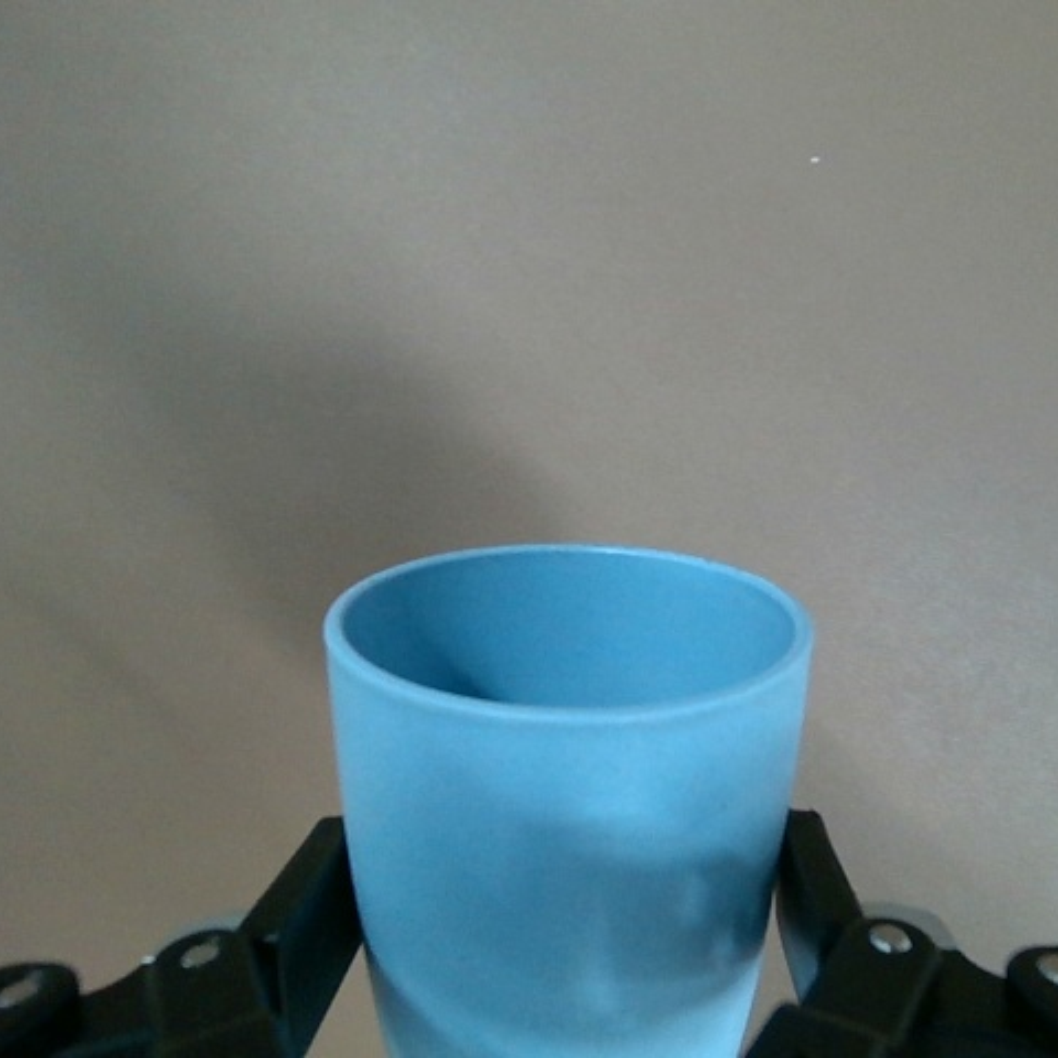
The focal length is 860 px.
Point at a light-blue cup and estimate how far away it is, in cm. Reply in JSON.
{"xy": [569, 717], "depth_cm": 10.7}
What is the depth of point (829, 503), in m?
0.313
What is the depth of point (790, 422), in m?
0.312
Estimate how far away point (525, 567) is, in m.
0.168
